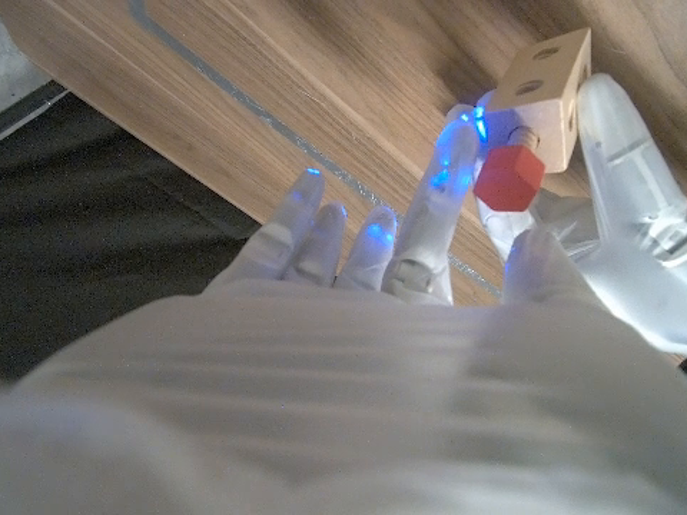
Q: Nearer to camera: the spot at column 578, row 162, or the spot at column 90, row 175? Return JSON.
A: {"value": "spot at column 578, row 162"}
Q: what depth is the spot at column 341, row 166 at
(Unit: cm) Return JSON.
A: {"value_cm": 39.7}
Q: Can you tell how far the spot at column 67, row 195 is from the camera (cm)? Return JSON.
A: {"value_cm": 51.5}
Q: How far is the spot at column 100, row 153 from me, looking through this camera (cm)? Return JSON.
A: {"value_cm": 54.5}
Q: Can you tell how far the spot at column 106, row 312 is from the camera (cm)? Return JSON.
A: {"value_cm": 49.6}
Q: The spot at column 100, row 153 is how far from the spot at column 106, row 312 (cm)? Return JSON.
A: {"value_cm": 24.0}
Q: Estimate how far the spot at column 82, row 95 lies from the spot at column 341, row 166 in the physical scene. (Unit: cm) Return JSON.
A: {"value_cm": 45.0}
